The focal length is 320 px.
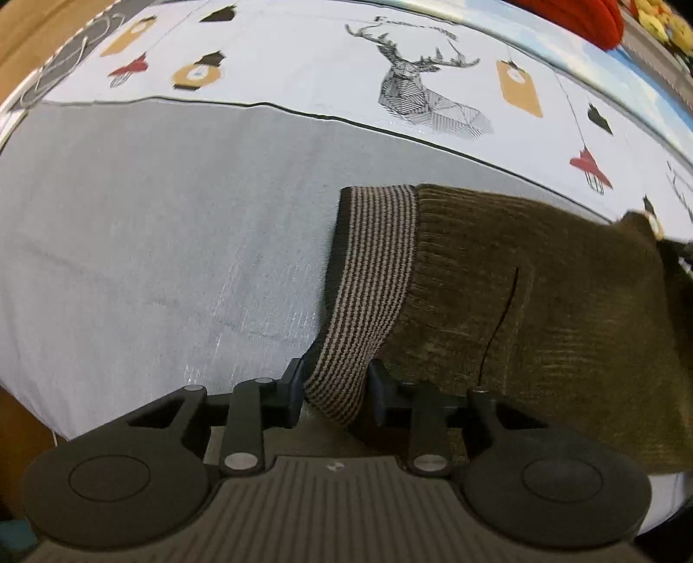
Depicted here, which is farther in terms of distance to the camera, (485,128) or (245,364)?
(485,128)

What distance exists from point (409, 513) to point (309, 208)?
222 millimetres

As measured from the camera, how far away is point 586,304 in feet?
0.578

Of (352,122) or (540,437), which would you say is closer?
(540,437)

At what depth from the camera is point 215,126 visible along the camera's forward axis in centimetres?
26.0

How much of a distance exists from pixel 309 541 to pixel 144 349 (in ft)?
0.692

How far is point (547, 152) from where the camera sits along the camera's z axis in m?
0.286

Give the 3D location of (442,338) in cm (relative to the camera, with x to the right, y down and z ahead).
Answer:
(5.6, 2.4, 16.5)

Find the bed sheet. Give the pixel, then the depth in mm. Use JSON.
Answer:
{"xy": [151, 242], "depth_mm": 225}

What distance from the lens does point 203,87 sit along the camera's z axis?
0.277 metres

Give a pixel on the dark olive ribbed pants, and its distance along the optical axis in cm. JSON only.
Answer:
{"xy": [541, 312], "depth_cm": 17.4}

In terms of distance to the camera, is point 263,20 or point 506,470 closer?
point 506,470

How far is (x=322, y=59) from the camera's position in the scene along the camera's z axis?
29.9 cm

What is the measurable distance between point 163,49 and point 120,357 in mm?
410

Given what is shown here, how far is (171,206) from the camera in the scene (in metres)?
0.234

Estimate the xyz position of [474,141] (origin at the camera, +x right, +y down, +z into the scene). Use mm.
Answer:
(136, -151, 277)

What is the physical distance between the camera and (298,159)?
25.4 centimetres

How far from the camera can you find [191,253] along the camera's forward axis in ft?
0.736

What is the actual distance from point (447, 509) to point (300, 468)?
0.031m
